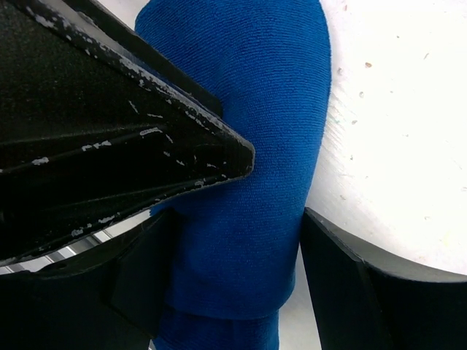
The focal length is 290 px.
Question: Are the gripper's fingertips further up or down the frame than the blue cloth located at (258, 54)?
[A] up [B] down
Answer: B

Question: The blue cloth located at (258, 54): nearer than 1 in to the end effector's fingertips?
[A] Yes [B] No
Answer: B

